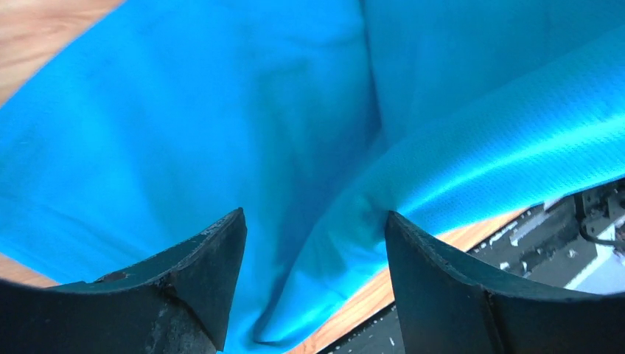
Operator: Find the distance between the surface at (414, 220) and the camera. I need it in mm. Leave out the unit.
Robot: 144
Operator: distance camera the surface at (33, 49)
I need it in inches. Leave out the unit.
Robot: 6.1
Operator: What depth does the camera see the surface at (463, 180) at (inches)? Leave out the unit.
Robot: 5.0
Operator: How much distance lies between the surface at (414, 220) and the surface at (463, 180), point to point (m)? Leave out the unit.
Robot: 0.029
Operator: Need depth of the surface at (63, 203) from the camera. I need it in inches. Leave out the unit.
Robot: 6.5
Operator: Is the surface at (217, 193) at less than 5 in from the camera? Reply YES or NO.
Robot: NO
